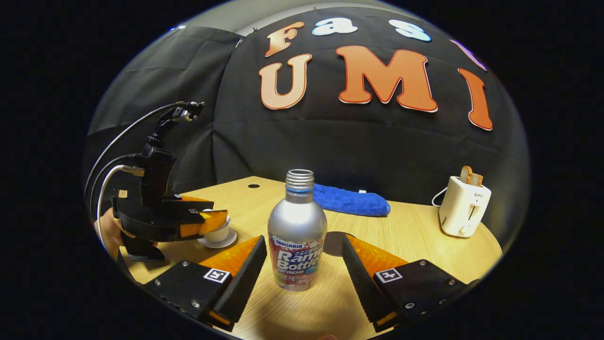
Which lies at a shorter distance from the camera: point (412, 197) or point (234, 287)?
point (234, 287)
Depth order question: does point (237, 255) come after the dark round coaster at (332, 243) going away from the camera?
No
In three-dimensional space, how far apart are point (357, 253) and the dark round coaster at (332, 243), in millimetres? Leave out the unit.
206
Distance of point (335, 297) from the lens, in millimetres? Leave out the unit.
160
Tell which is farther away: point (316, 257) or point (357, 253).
point (316, 257)
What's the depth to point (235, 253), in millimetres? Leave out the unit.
108
